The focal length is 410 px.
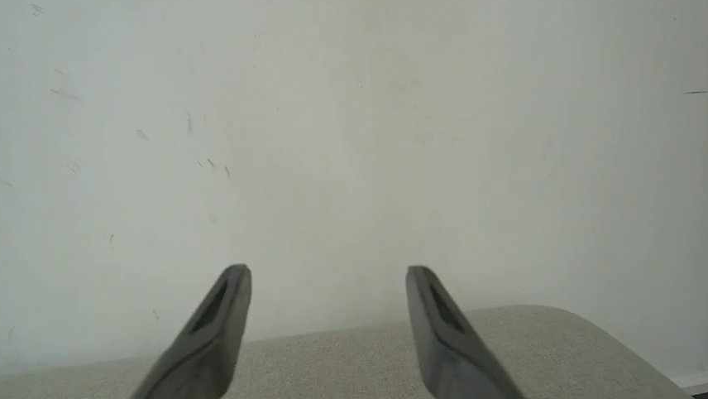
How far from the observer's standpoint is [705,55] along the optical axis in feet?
1.834

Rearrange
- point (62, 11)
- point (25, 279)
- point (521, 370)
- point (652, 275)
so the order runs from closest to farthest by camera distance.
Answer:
1. point (521, 370)
2. point (62, 11)
3. point (25, 279)
4. point (652, 275)

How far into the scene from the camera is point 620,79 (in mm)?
554

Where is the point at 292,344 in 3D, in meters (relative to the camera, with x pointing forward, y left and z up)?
(0.468, 0.073, -0.171)

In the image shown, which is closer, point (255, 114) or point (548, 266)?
point (255, 114)

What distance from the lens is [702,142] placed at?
1.948 ft

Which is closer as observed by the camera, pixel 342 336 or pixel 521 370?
pixel 521 370

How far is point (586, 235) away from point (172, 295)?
24.00 inches

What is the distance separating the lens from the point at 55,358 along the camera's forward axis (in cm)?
57.3

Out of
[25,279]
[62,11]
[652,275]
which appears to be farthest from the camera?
[652,275]

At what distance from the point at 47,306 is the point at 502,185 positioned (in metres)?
0.671

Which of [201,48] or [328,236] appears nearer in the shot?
[201,48]

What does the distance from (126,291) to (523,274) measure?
58.4 cm

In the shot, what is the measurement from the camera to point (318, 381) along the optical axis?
389mm

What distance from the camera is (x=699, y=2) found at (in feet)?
1.769

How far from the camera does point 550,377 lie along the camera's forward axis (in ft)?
1.250

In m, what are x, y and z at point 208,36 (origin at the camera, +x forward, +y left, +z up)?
(0.481, 0.171, 0.191)

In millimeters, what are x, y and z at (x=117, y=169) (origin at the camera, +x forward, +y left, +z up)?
(512, 307, 39)

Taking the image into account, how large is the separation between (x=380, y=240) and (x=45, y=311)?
1.629ft

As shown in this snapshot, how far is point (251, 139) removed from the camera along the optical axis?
0.522m

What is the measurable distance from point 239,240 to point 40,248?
0.273 m

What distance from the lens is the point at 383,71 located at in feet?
1.692

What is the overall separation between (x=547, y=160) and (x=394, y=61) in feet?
0.821
